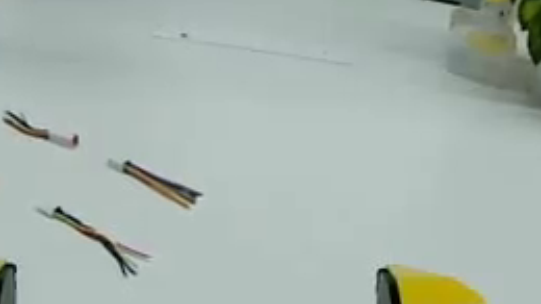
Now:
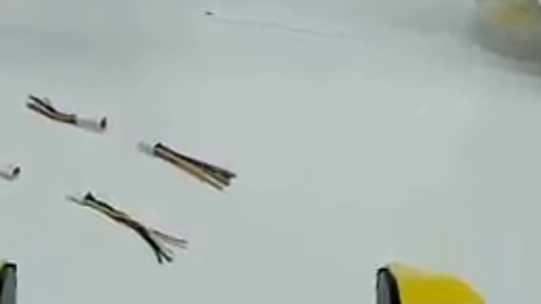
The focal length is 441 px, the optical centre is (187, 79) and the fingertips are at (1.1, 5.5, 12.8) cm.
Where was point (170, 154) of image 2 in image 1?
[138, 172]
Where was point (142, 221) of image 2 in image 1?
[109, 235]
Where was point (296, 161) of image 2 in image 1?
[264, 181]
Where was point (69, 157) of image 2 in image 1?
[41, 171]
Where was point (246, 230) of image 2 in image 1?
[215, 245]
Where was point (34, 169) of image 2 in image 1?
[6, 181]
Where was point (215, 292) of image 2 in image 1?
out of view
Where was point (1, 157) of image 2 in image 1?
out of view
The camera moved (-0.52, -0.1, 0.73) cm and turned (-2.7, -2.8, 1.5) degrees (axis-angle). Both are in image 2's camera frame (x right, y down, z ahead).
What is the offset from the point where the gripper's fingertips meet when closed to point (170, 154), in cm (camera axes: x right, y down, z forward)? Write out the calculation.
In image 1: (138, 172)
Lens distortion: small
Without the rotation = (138, 172) rotated by (2.7, 2.8, -1.5) degrees = (162, 151)
Disparity in x = 162 − 170 = -8 px, too small to triangulate
Estimated depth ≈ 34.1 cm
Right of the camera = (x − centre x) × depth / focal length = (170 − 187) × 34.1 / 441 = -1.3 cm
Down from the camera = (y − centre y) × depth / focal length = (154 − 79) × 34.1 / 441 = 5.8 cm
Offset = (right, down, depth) − fingertips = (-1.3, 5.8, 34.1) − (1.1, 5.5, 12.8) = (-2.4, 0.3, 21.3) cm
If I closed now, would that point be between the fingertips? no
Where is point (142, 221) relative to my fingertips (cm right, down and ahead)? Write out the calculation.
In image 1: (109, 235)
Lens distortion: small
Without the rotation = (109, 235) rotated by (2.7, 2.8, -1.5) degrees = (136, 213)
Disparity in y = 213 − 221 = -8 px, too small to triangulate
Estimated depth ≈ 27.7 cm
Right of the camera ≈ -2.9 cm
Down from the camera ≈ 9.3 cm
Offset = (right, down, depth) − fingertips = (-2.9, 9.3, 27.7) − (1.1, 5.5, 12.8) = (-4.0, 3.8, 14.9) cm
If I closed now, would that point be between the fingertips? no
